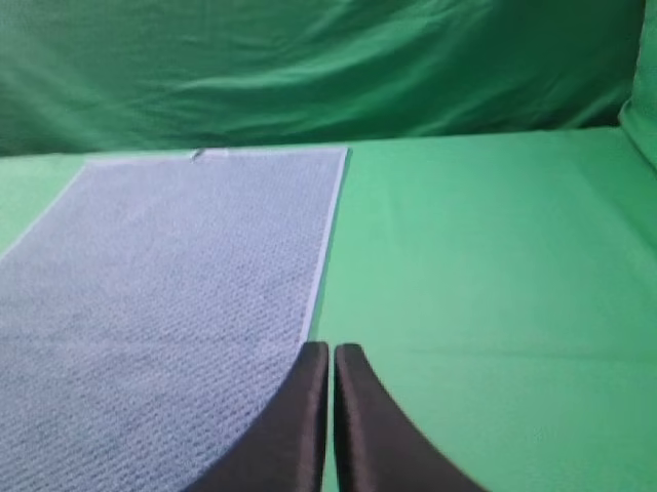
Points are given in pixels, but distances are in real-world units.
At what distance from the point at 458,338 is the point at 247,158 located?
16.26 inches

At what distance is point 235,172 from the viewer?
0.682 meters

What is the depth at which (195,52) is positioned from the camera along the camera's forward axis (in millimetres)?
704

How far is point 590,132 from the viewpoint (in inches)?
24.60

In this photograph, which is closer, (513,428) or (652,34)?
(513,428)

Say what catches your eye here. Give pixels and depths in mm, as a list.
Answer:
- towel (176,267): 543 mm
- table (493,257): 484 mm

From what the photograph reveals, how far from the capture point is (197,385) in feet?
1.370

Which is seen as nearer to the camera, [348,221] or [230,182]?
[348,221]

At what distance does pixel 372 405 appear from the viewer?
0.087 meters

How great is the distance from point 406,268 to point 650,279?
207 mm

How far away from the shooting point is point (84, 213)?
66.2 centimetres

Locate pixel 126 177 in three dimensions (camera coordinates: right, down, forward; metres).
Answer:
(-0.285, -0.078, 0.720)

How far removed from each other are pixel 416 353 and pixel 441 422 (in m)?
0.063

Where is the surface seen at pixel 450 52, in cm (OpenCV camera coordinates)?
(15.2, -22.6, 63.8)

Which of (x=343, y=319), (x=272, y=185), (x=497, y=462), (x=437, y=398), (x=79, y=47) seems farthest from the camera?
(x=79, y=47)

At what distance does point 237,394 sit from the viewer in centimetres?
40.6

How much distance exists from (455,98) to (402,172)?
5.52 inches

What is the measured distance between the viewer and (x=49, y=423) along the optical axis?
1.355 feet
